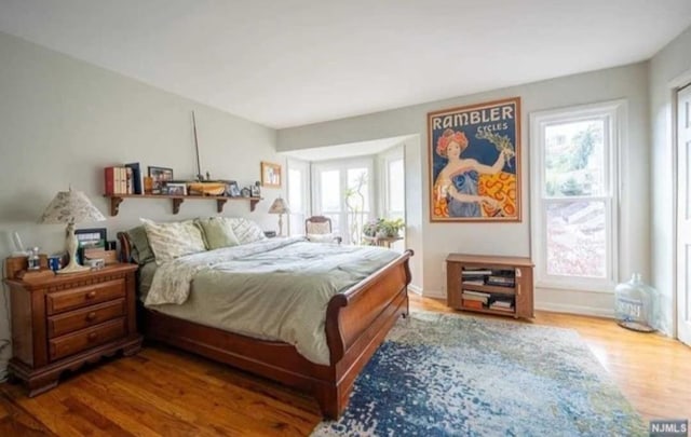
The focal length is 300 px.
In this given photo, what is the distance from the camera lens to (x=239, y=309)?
6.48 ft

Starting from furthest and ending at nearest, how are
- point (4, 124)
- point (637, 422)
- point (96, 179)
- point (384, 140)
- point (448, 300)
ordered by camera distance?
point (384, 140) > point (448, 300) > point (96, 179) > point (4, 124) > point (637, 422)

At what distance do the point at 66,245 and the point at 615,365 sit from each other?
4.24 meters

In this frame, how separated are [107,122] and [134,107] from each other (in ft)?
1.01

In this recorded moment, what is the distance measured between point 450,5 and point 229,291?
7.86ft

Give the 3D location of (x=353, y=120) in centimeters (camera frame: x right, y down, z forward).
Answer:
(12, -140, 422)

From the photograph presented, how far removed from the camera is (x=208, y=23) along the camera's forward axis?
81.1 inches

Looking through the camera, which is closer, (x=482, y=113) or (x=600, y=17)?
(x=600, y=17)

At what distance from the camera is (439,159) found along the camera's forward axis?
3670 mm

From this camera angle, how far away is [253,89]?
320cm

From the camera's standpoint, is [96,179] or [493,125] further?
[493,125]

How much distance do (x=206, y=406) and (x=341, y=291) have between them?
107 cm

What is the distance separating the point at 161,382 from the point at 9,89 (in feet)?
7.73

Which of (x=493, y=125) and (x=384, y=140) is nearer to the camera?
(x=493, y=125)

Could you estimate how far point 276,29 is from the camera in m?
2.15

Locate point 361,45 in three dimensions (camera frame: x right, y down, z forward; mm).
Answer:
(126, -1388, 2387)

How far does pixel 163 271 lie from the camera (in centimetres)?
236

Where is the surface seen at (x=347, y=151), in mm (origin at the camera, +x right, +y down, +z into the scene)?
(26, -1075, 4773)

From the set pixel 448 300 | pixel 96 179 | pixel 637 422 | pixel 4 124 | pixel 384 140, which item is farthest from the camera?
pixel 384 140

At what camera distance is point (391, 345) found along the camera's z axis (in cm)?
250

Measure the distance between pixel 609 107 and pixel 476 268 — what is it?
6.74 ft

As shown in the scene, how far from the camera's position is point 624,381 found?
1.94 m

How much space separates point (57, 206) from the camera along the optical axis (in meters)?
2.09
